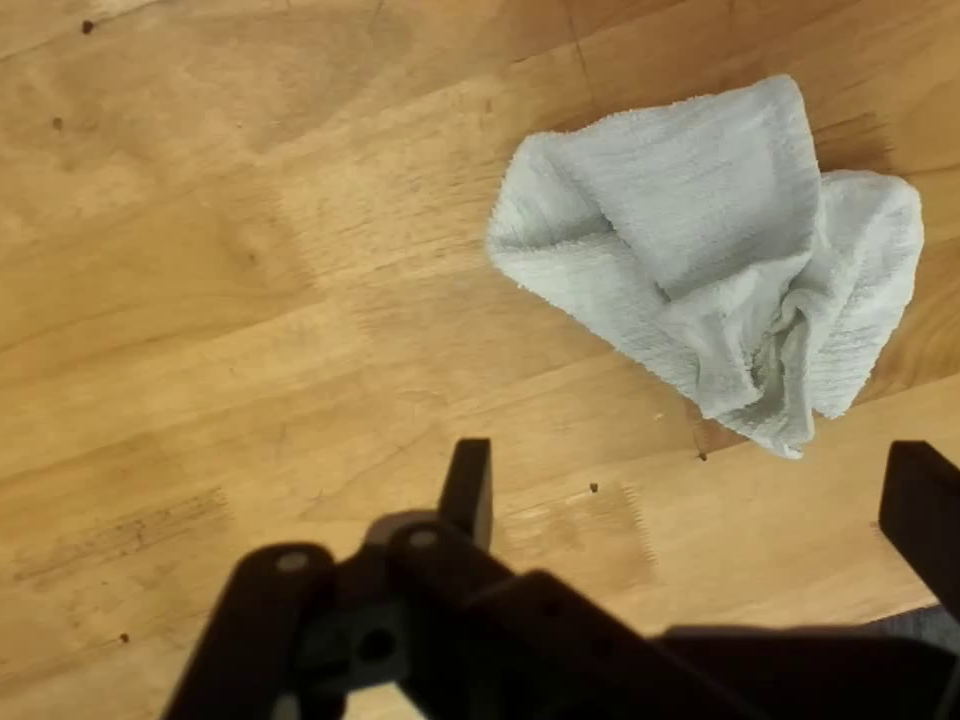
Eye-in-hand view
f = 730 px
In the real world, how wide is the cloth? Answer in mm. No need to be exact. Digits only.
185

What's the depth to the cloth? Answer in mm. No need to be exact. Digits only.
336

